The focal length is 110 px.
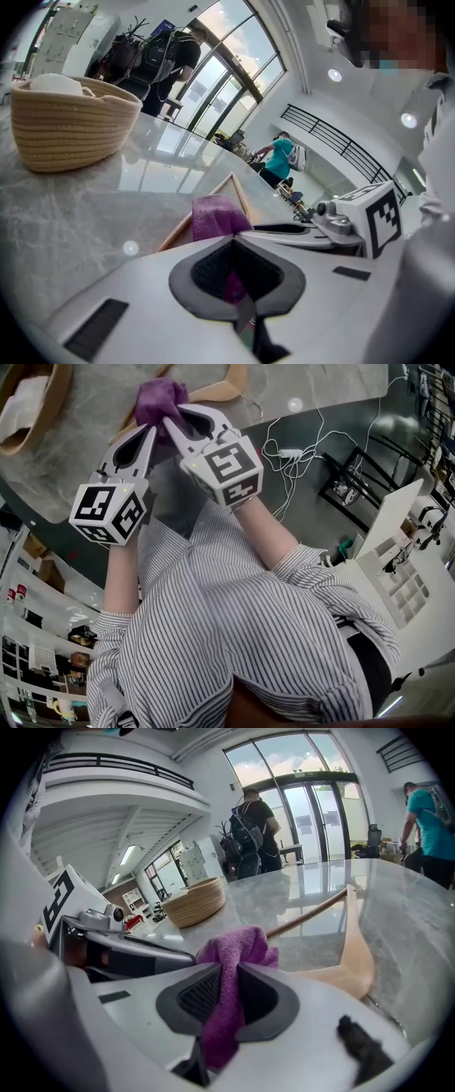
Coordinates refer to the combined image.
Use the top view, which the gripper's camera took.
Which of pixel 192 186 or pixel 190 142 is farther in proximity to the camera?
pixel 190 142

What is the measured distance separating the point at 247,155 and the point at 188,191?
457.2 centimetres

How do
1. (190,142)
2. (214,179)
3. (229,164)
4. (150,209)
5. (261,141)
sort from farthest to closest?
(261,141) > (229,164) > (190,142) > (214,179) > (150,209)

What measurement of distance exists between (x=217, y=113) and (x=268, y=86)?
7.768 feet

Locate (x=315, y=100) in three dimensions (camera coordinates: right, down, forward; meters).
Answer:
(3.781, -3.587, 3.496)

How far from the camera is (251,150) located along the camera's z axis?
497.2cm

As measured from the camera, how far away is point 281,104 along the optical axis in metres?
4.011

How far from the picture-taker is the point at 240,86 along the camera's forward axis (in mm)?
3068

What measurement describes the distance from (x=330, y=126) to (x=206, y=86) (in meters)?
4.660

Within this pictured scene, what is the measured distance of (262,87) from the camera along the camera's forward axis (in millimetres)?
3426

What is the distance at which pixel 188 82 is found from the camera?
2.306 m

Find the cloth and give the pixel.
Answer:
[216,215]

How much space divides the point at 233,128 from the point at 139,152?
4.488 meters

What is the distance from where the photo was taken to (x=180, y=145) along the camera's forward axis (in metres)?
0.354

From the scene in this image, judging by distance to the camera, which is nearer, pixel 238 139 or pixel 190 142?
pixel 190 142

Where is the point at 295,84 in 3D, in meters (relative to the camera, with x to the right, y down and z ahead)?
(2.937, -4.246, 3.484)

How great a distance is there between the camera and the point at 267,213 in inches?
14.48

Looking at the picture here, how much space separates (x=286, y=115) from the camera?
13.954 ft
